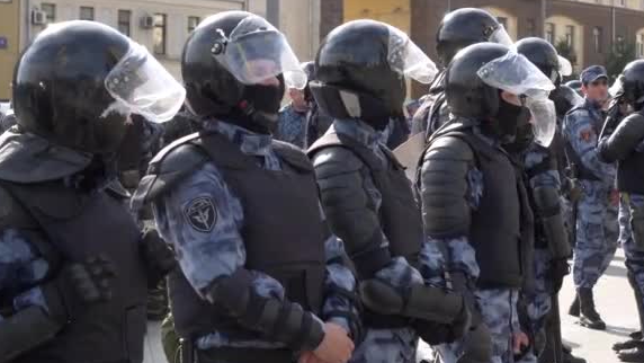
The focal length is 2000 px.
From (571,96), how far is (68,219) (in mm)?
9843

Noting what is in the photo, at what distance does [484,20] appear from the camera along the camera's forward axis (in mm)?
11613

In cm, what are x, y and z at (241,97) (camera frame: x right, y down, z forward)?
(-25, -26, 628)

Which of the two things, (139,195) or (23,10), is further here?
(23,10)

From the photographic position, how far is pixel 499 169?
8436mm

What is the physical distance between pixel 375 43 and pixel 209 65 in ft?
3.92

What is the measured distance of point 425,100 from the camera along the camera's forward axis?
41.1 ft

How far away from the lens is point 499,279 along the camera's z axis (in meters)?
8.43

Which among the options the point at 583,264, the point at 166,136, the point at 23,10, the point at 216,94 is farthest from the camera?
the point at 23,10

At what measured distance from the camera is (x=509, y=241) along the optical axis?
8.41 m

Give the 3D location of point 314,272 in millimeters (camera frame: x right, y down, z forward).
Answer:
(-23, 279, 6170)

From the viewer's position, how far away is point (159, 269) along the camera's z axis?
5934 mm

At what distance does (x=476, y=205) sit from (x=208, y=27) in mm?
2232

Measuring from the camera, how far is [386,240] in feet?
22.7

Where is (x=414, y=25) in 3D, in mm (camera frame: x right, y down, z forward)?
(3574, -6000, 77132)

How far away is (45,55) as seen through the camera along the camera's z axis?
5699 mm

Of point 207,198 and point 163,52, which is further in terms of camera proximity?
point 163,52

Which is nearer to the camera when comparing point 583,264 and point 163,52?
point 583,264

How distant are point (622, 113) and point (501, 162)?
780cm

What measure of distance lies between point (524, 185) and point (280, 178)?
9.74 feet

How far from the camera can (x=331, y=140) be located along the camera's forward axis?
724cm

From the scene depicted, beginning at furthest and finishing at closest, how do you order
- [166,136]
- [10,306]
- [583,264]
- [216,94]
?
[583,264] → [166,136] → [216,94] → [10,306]

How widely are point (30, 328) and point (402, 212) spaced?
7.14 feet
